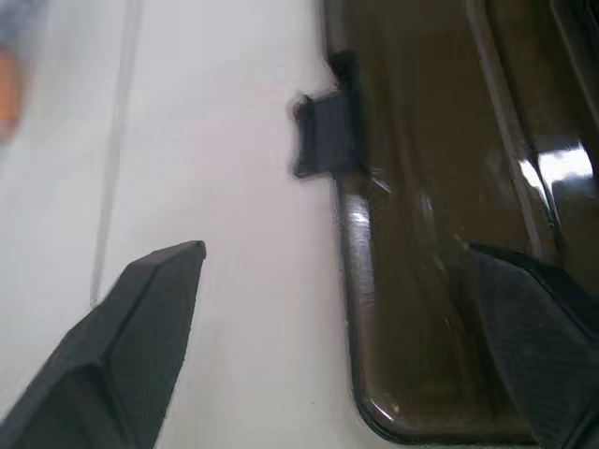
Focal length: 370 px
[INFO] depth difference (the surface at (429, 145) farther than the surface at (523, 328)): 47 mm.
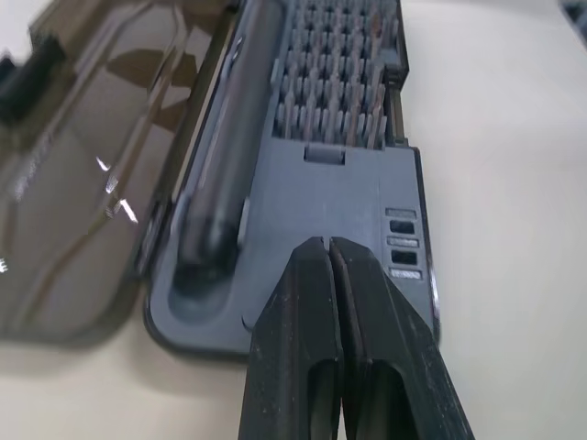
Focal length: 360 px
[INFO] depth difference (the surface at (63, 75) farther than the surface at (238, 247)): 52 mm.
